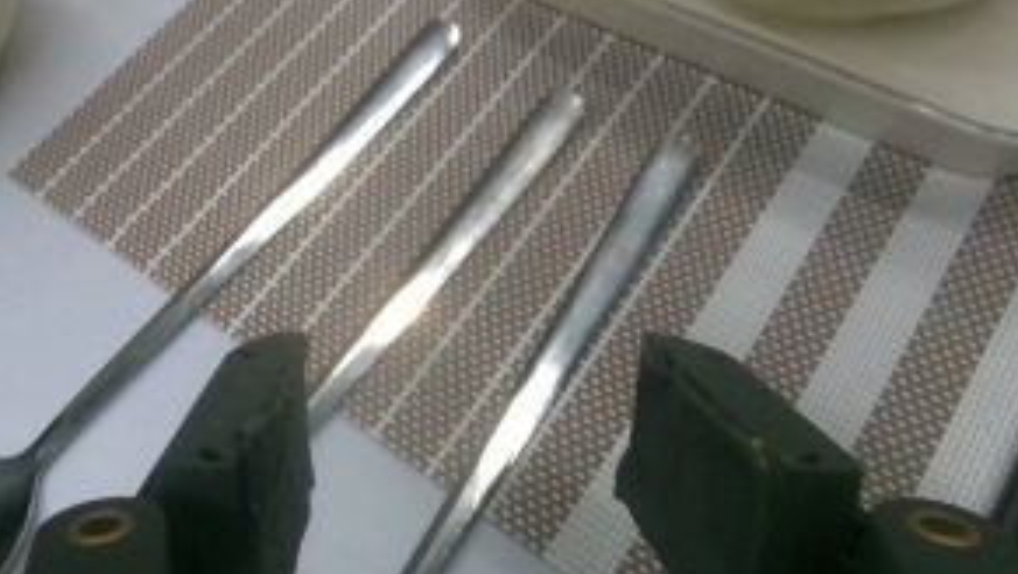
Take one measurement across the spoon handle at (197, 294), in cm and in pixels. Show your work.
Actual span ≈ 13.5 cm
Edges: (39, 462), (453, 26)
Span in pixels = sqrt((453 - 39)^2 + (462 - 26)^2) = 601 px
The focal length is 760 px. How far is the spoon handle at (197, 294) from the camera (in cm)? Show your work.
Depth = focal length * actual span / span in pixels = 760 * 13.5 / 601 = 17.1 cm
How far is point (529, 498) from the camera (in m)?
0.136
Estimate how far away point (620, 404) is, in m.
0.141
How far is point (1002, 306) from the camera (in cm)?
14.0
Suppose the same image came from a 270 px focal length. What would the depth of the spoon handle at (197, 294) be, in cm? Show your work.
Depth = focal length * actual span / span in pixels = 270 * 13.5 / 601 = 6.1 cm
